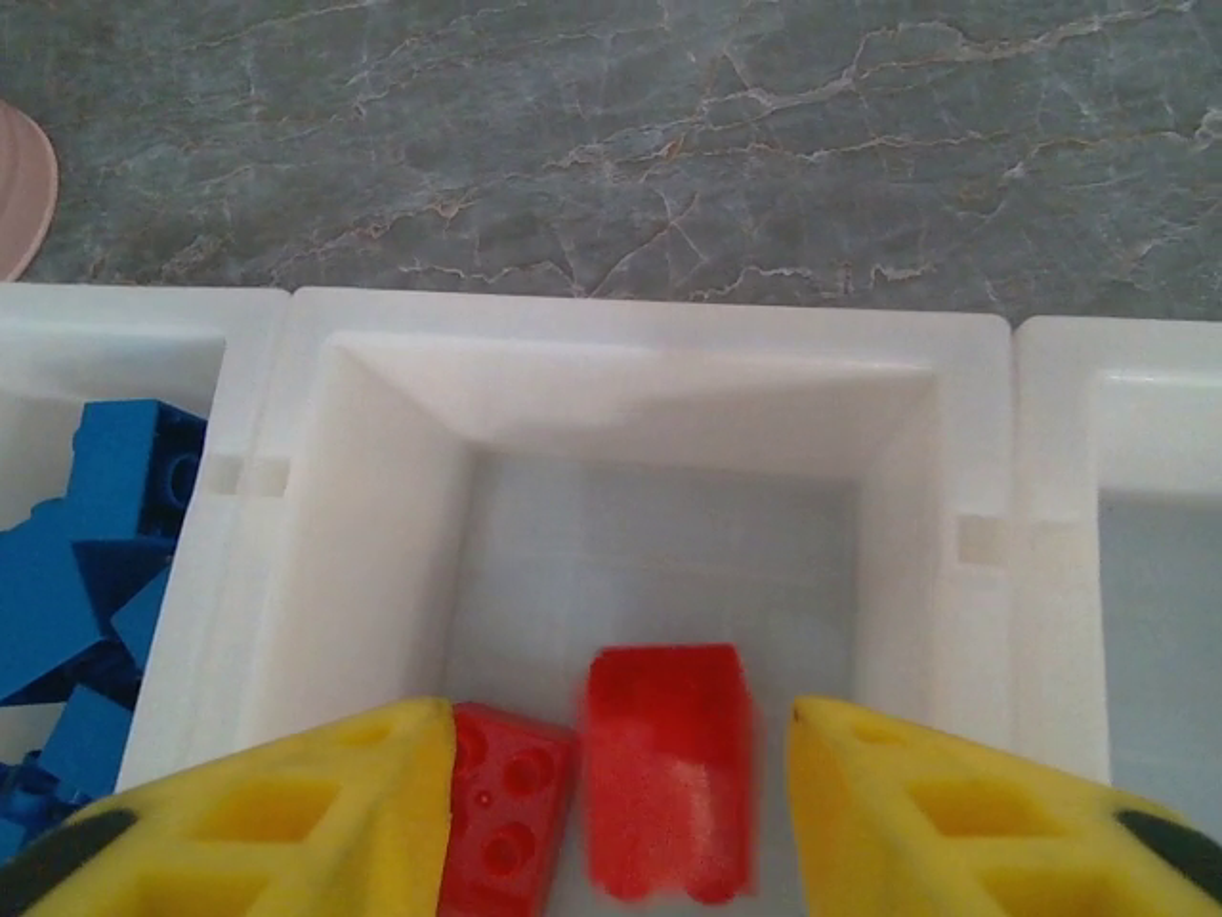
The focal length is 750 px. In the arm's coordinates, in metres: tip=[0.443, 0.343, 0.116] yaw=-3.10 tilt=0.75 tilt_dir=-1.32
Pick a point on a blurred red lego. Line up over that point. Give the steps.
Blurred red lego: at (661, 765)
Going straight down, the gripper lands at: (670, 711)
Gap right in the image ≈ -0.001 m
Gap up in the image ≈ -0.009 m
Image right, in the arm's axes = (cos(yaw), sin(yaw)) = (cos(-3.10), sin(-3.10)) = (-0.999, -0.042)
Image up, in the arm's axes = (-sin(yaw), cos(yaw)) = (0.042, -0.999)
Move = gap right · image right + gap up · image up = -0.001 · (-0.999, -0.042) + (-0.009) · (0.042, -0.999) = (0.001, 0.009) m
Target = tip + move = (0.443, 0.343) + (0.001, 0.009) = (0.444, 0.352) m
Length of the move = √(0.001² + 0.009²) = 0.009 m
Lined up before the move (within 0.02 m)? 0.009 < 0.02, so yes
